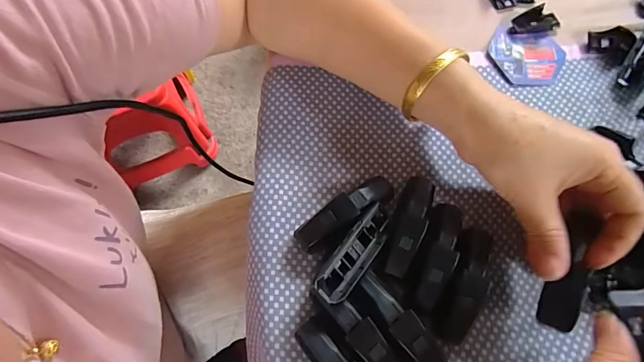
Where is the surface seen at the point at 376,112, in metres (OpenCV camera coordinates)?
(0.042, -0.052, 0.294)

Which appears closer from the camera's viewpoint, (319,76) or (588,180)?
(588,180)

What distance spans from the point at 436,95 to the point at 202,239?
244mm

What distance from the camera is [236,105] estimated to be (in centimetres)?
121.9

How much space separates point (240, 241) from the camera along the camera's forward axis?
0.329 meters

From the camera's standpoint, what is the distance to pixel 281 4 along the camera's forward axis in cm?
26.5

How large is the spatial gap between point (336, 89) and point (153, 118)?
756 millimetres

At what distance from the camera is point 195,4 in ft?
0.805

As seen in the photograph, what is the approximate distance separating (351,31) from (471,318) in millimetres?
197

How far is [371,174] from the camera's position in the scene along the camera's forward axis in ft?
0.910

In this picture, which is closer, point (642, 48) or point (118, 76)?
point (118, 76)

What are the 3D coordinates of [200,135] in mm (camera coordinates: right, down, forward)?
(-341, -128, 1076)

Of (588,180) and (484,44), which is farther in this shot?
(484,44)

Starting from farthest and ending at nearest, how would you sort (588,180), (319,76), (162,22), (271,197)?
(319,76)
(271,197)
(162,22)
(588,180)

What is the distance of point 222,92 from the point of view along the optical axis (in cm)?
123.2

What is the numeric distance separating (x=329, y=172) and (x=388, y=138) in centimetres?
5.3

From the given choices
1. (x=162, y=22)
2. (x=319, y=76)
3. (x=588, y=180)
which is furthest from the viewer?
(x=319, y=76)

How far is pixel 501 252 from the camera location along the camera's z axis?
0.855ft

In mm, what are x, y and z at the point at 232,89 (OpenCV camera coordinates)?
(-292, -301, 1257)

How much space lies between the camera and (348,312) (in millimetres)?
226

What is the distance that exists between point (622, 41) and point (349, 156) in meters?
0.247

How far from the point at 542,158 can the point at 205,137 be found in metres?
1.004

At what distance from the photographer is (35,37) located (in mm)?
182
